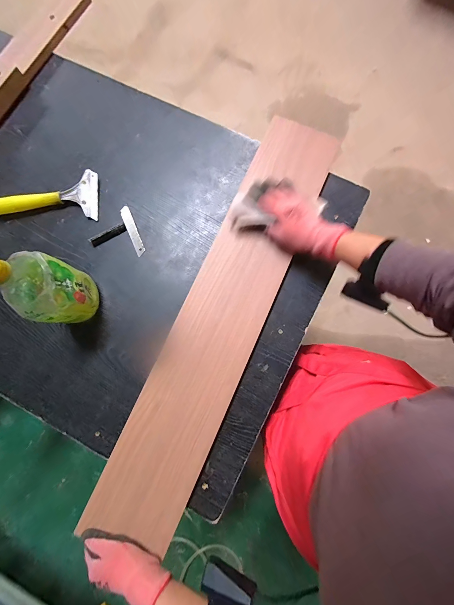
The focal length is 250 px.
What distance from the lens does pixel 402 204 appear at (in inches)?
52.37

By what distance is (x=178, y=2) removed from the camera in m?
1.556

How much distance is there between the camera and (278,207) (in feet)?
1.432

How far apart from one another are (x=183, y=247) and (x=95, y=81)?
0.451m

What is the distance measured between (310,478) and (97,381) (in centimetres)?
38.2

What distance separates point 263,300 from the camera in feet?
1.504

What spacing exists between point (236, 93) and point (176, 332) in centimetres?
170.5

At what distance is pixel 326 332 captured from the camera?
1.279 metres

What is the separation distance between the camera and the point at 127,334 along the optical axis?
0.463 meters

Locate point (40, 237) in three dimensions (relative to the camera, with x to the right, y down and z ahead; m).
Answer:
(-0.381, -0.133, 0.507)

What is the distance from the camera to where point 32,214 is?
0.512m

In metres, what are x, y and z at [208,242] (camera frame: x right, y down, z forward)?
(-0.038, -0.120, 0.496)

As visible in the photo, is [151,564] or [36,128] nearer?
[151,564]

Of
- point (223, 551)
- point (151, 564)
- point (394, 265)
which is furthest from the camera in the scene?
point (223, 551)

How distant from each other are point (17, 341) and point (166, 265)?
317mm

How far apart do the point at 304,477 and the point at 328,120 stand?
1.743 m

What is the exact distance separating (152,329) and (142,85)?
1.855 m

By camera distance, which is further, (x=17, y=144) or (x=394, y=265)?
(x=17, y=144)

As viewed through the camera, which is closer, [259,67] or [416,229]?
[416,229]

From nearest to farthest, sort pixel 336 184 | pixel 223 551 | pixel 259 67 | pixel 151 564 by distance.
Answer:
1. pixel 151 564
2. pixel 336 184
3. pixel 223 551
4. pixel 259 67

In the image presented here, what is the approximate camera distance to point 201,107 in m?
1.525

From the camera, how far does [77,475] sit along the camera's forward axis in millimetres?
1260

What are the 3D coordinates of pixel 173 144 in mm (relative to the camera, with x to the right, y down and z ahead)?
(-114, -337, 529)
